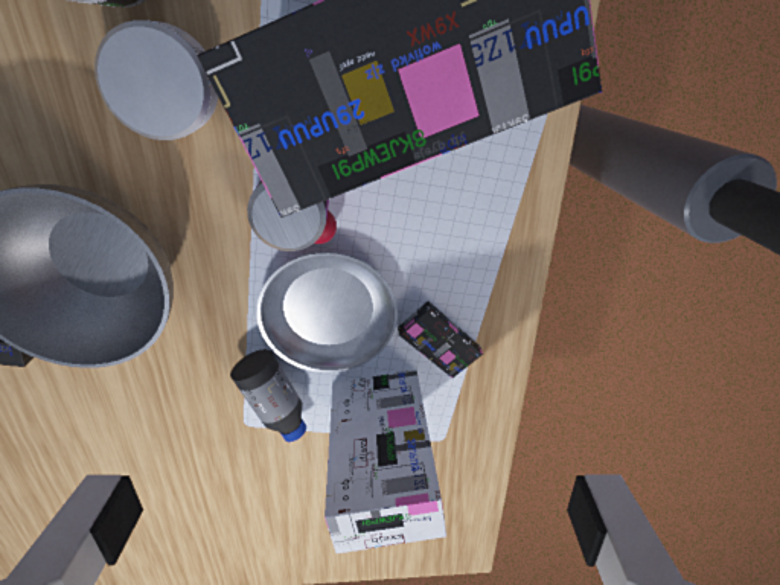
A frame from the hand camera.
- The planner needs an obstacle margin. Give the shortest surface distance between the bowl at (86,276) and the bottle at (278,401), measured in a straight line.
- About 9.0 cm.
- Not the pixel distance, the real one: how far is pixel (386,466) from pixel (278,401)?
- About 14.3 cm.
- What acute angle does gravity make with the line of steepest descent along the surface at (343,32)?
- About 90 deg.
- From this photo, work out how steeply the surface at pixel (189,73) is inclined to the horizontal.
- About 1 deg.
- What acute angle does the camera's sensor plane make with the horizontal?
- About 29 deg.
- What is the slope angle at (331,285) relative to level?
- About 0 deg.
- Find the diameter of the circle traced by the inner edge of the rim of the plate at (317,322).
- About 13.9 cm.
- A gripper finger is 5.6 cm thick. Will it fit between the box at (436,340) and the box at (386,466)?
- No.
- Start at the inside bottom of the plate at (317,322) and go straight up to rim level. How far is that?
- About 1.8 cm.
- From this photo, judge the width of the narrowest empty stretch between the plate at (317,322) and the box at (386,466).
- About 2.9 cm.
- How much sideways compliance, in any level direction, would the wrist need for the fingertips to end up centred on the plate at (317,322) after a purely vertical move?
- About 16.1 cm.
